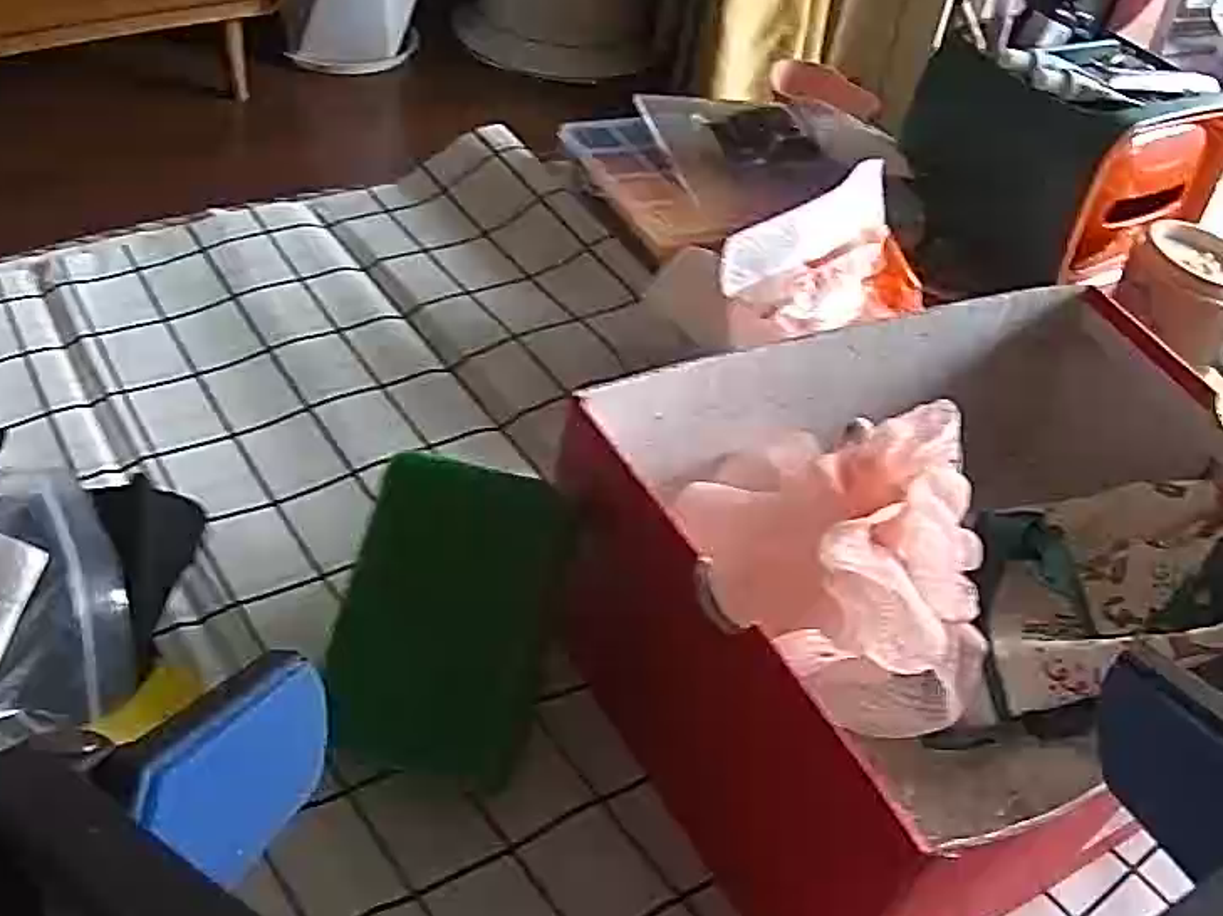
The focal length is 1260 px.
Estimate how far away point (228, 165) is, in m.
1.608
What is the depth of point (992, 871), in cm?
34.9
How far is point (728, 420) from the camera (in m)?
0.489
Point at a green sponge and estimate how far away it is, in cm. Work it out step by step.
Pixel: (433, 656)
Opposite edges: (410, 768), (479, 467)
Apparent size = sqrt((479 - 410)^2 + (768 - 467)^2) = 309 px
Real size ≈ 10.4 cm
Distance from the camera = focal length * real size / apparent size = 1260 * 10.4 / 309 = 42.4 cm
